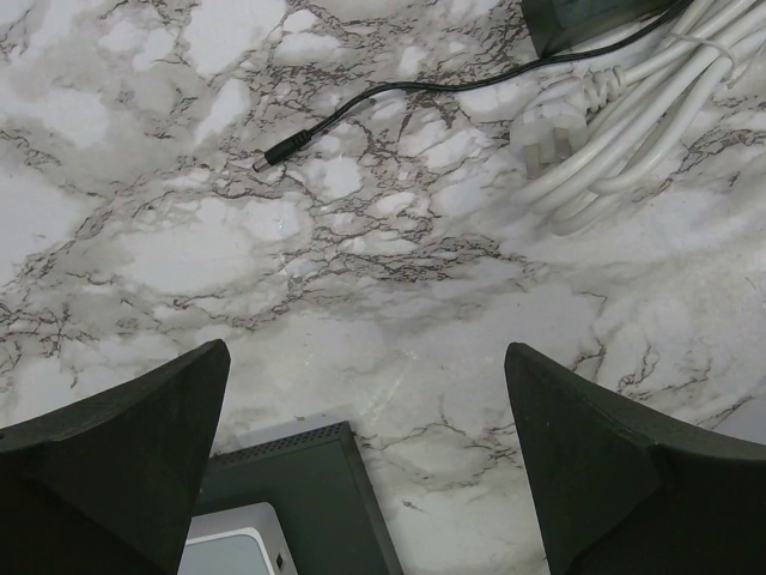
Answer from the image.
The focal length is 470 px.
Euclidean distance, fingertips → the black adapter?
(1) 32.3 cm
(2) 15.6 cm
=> (2) 15.6 cm
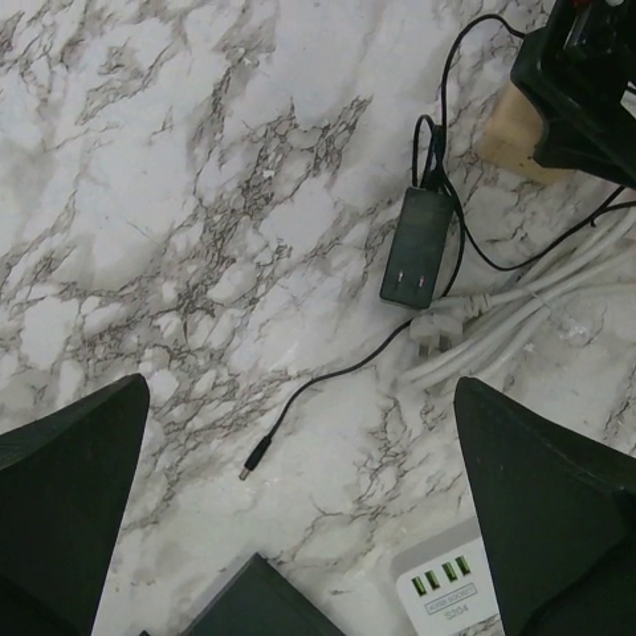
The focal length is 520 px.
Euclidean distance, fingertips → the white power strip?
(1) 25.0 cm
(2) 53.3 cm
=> (1) 25.0 cm
